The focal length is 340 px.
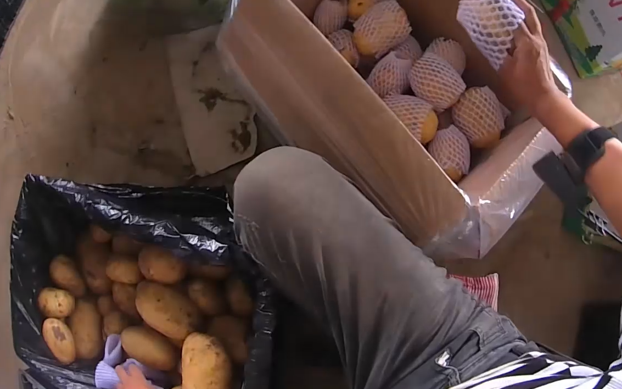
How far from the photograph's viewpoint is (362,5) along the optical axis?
559mm

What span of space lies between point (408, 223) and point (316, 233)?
5.85 inches

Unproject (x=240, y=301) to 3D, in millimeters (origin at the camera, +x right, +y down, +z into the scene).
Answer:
(-129, 188, 568)

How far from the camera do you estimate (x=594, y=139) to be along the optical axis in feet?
0.84

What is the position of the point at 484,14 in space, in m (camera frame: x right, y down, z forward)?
(0.195, -0.208, 0.312)

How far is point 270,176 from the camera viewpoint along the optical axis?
0.34m

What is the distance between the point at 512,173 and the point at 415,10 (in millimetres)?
757

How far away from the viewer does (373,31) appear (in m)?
0.54

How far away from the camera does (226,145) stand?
2.373 feet

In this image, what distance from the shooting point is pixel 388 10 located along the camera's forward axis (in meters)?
0.52

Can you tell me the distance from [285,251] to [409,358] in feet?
0.64

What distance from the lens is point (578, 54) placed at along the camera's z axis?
2.414ft

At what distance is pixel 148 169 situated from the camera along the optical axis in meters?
0.74

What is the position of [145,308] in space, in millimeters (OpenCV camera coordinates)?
(-264, 180, 462)

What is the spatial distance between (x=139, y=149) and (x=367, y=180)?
1.893 feet

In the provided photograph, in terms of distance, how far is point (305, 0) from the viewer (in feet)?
1.80
